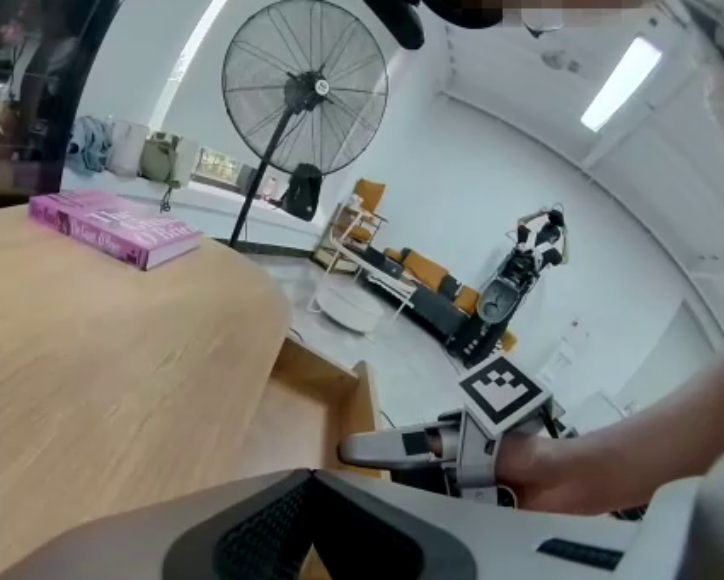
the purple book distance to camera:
0.25 m
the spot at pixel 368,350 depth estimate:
1.54 m
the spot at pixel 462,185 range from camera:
3.12 m
